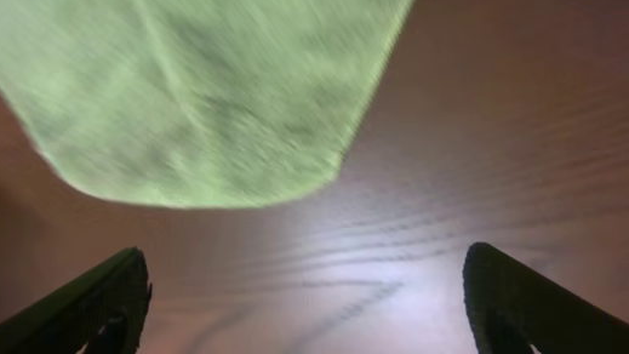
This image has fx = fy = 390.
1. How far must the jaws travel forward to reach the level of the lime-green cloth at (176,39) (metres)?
0.188 m
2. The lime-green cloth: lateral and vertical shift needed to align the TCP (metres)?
Left: 0.081 m, up: 0.021 m
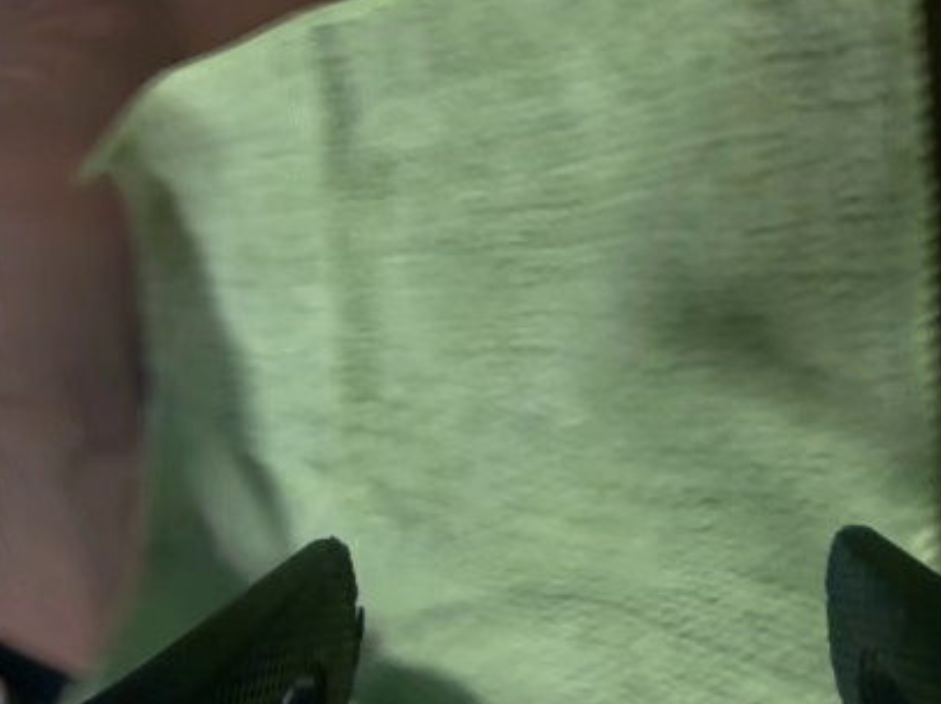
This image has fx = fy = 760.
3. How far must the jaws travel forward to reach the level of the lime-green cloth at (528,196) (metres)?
0.083 m
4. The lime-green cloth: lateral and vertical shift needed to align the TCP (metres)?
Left: 0.011 m, up: 0.028 m
